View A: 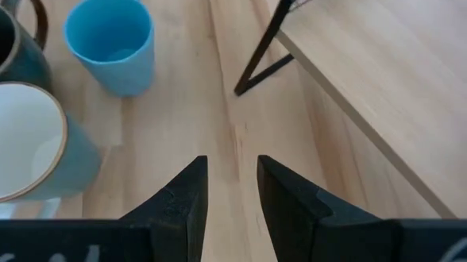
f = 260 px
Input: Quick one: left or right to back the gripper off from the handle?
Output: right
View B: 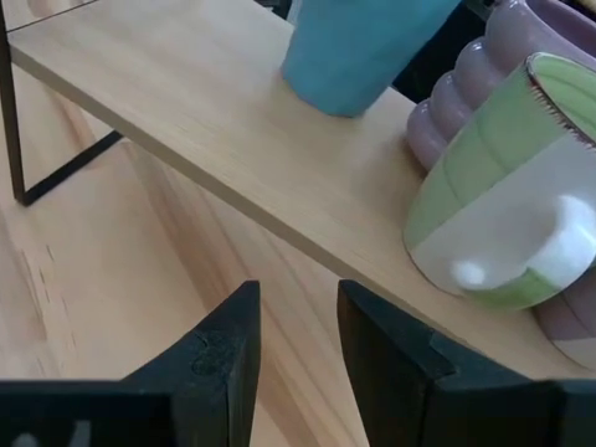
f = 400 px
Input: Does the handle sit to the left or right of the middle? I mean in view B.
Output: right
